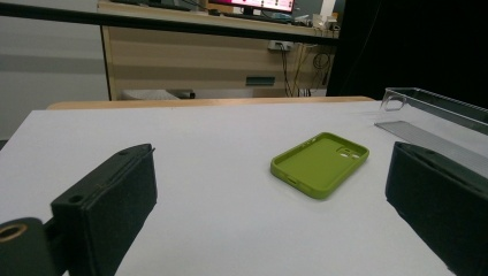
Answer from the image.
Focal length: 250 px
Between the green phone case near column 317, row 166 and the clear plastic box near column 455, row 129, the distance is 23 centimeters.
